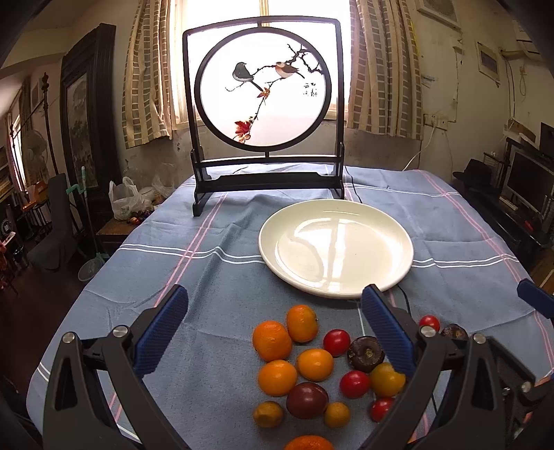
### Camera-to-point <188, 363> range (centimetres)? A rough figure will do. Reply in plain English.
From where the picture was taken, point <188, 363> is about 19 cm away.

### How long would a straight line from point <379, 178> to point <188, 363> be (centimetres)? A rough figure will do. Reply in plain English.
Between point <379, 178> and point <188, 363>, the distance is 69 cm.

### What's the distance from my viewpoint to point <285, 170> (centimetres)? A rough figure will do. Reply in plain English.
Point <285, 170> lies at roughly 66 cm from the camera.

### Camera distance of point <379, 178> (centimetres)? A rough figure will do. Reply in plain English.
Point <379, 178> sits 62 cm from the camera.

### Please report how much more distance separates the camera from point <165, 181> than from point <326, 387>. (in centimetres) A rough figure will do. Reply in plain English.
The additional distance from the camera to point <165, 181>, beyond point <326, 387>, is 109 cm.

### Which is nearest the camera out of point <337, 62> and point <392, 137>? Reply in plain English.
Of point <337, 62> and point <392, 137>, nearest the camera position is point <337, 62>.

